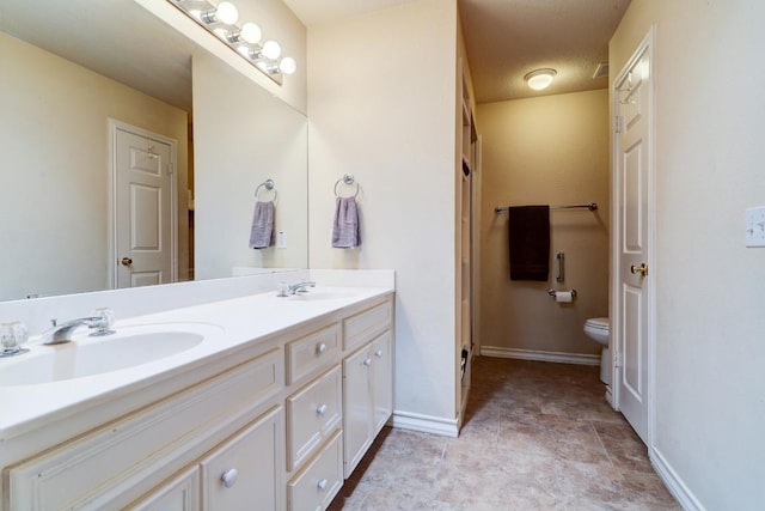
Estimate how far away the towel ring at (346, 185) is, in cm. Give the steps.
Opposite edges: (333, 188), (359, 188)
Actual size ≈ 15.6 cm
Size in pixels = 359 − 333 = 26 px
Focal length ≈ 360 px
Depth = focal length × actual size ÷ size in pixels = 360 × 15.6 ÷ 26 = 216.0 cm
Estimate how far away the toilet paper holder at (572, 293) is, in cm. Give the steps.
Opposite edges: (547, 293), (576, 294)
Actual size ≈ 26.0 cm
Size in pixels = √((576 − 547)² + (294 − 293)²) = 29 px
Depth = focal length × actual size ÷ size in pixels = 360 × 26.0 ÷ 29 = 322.8 cm
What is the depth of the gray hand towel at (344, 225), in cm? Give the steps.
Opposite edges: (346, 197), (346, 248)
Actual size ≈ 29.4 cm
Size in pixels = 248 − 197 = 51 px
Depth = focal length × actual size ÷ size in pixels = 360 × 29.4 ÷ 51 = 207.5 cm
